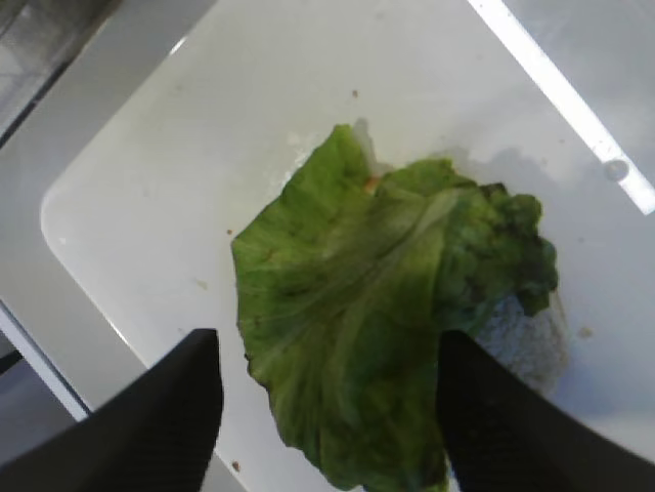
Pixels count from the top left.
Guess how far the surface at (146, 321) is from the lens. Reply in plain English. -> The surface at (146, 321) sits about 19.1 cm away.
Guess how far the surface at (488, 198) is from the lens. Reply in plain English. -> The surface at (488, 198) sits about 12.0 cm away.
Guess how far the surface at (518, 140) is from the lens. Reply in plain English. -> The surface at (518, 140) sits about 14.8 cm away.
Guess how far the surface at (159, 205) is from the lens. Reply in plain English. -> The surface at (159, 205) sits about 18.0 cm away.
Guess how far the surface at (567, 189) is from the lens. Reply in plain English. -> The surface at (567, 189) sits about 14.7 cm away.
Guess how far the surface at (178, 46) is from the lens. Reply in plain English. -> The surface at (178, 46) sits about 16.6 cm away.
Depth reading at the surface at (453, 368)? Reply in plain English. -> Around 10.5 cm.
